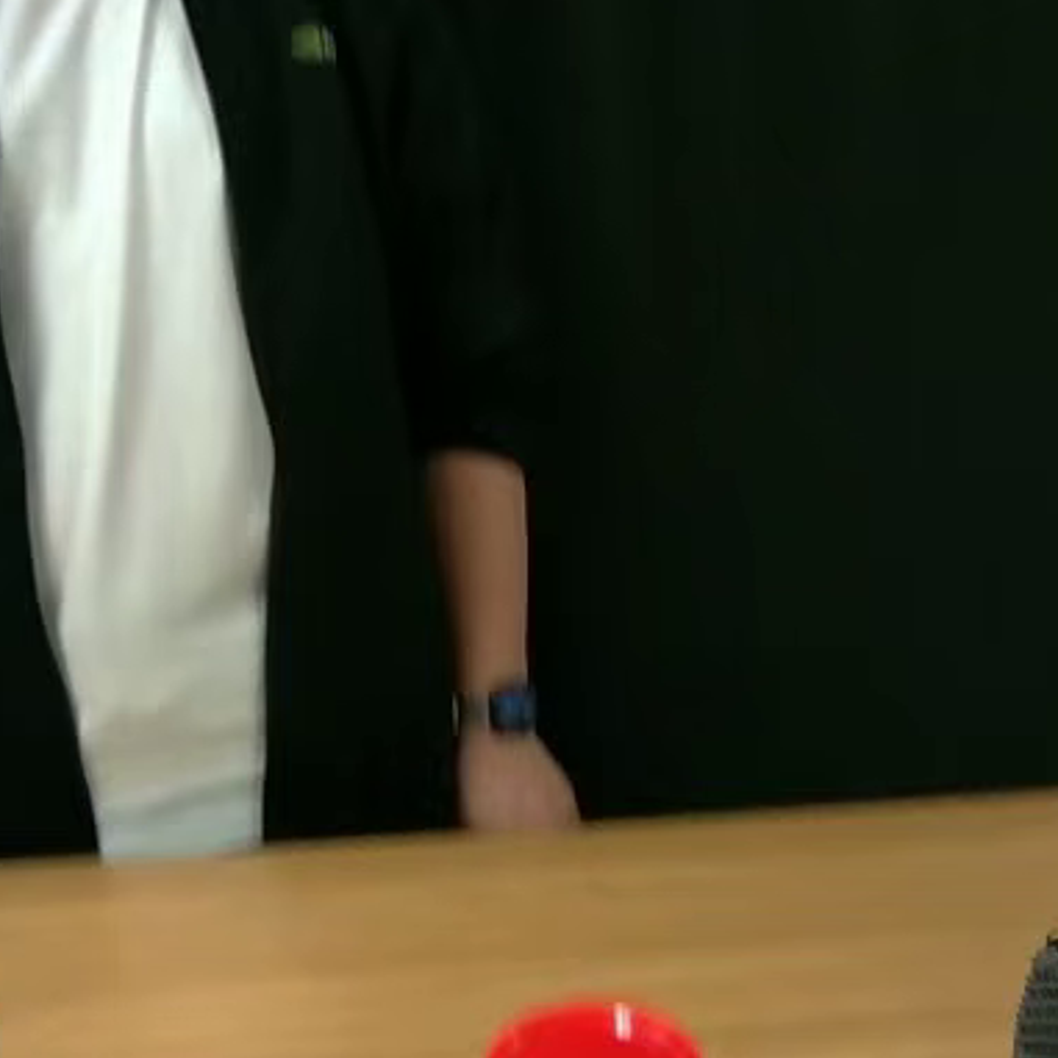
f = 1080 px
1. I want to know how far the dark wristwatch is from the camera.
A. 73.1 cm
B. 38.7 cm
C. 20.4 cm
A
